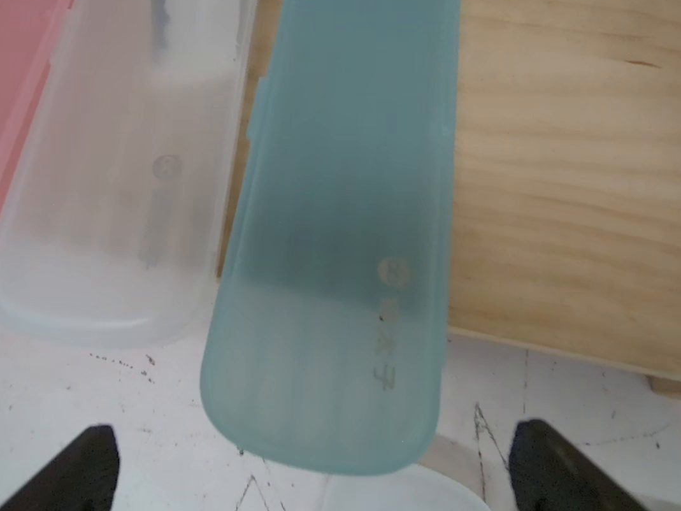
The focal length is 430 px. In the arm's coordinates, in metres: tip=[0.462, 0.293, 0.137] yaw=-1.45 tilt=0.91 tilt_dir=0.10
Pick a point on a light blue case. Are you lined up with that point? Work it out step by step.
Light blue case: at (325, 352)
Spot straight below the gripper: (309, 442)
Offset right in the image: about 0.005 m
Offset up in the image: about 0.024 m
Image right, in the arm's axes = (cos(yaw), sin(yaw)) = (cos(-1.45), sin(-1.45)) = (0.121, -0.993)
Image up, in the arm's axes = (-sin(yaw), cos(yaw)) = (0.993, 0.121)
Move = offset right * image right + offset up * image up = 0.005 * (0.121, -0.993) + 0.024 * (0.993, 0.121) = (0.024, -0.002) m
Target = tip + move = (0.462, 0.293) + (0.024, -0.002) = (0.486, 0.291) m
Length of the move = sqrt(0.024^2 + (-0.002)^2) = 0.024 m
Lined up (within 0.02 m)? 0.024 >= 0.02, so no
